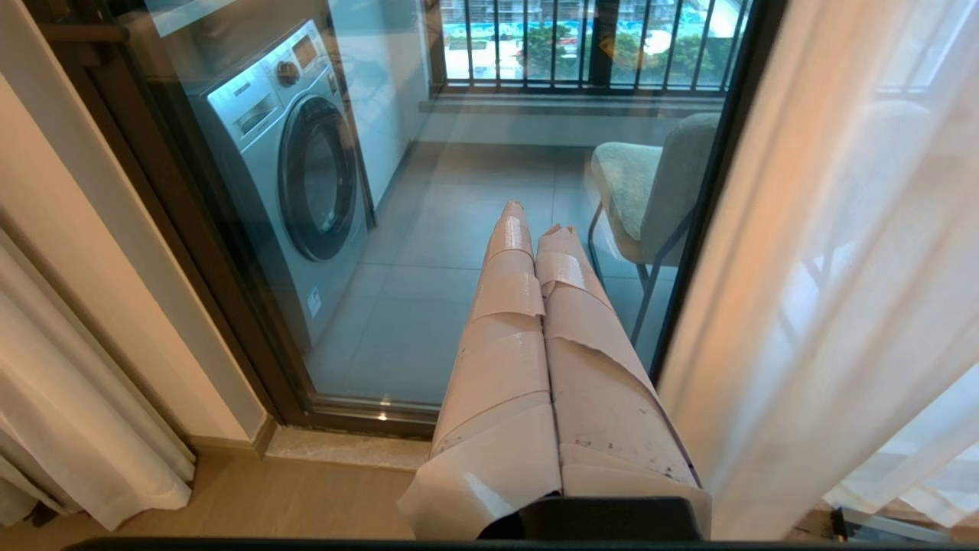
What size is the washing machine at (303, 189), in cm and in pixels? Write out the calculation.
True span ≈ 45.9 cm
Edge pixels: (253, 58), (343, 291)
Span in the image = √((343 - 253)² + (291 - 58)²) = 250 px
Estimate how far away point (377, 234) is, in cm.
90.9
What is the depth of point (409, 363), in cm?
115.9
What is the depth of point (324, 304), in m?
1.069
